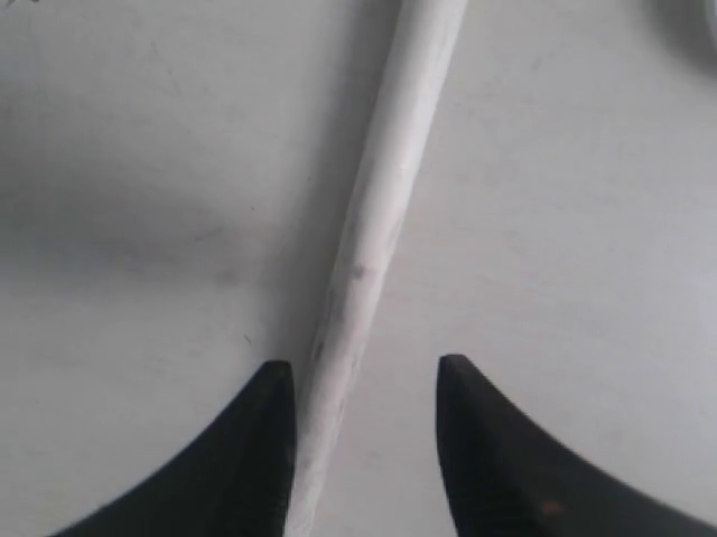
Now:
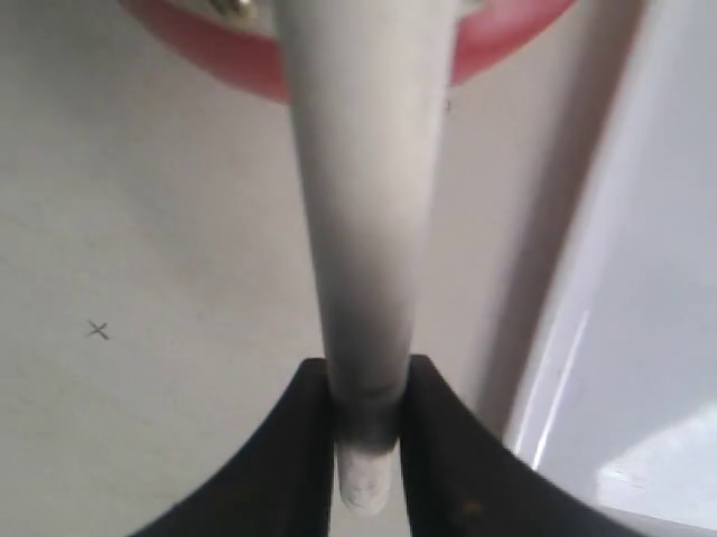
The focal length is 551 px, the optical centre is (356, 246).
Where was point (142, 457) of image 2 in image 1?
[162, 182]
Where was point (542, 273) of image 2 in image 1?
out of view
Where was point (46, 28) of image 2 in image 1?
out of view
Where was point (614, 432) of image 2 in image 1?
out of view
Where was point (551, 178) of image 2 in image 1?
out of view
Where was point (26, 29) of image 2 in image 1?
out of view
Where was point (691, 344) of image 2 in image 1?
out of view
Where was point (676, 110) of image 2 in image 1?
out of view
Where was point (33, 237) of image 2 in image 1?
out of view
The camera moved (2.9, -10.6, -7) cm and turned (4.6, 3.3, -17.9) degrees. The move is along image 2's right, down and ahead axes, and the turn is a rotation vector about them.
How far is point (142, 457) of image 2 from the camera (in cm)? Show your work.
In image 1: (162, 182)
Lens distortion: small
Corrected for the turn = (162, 182) rotated by (-4.6, -3.3, 17.9) degrees = (151, 163)
Parallax in y = 163 - 457 = -294 px
Pixels from centre = 163 - 246 = -83 px
Depth = (focal length * move down - pixels from centre * move ahead) / parallax = (551 * (-10.6) - (-83) * (-7)) / (-294) = (-5840.6 - 581) / (-294) = -6421.6 / (-294) = 21.8 cm
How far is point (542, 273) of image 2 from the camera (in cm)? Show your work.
In image 1: out of view, so can't triangulate
Depth by eye ≈ 20.2 cm
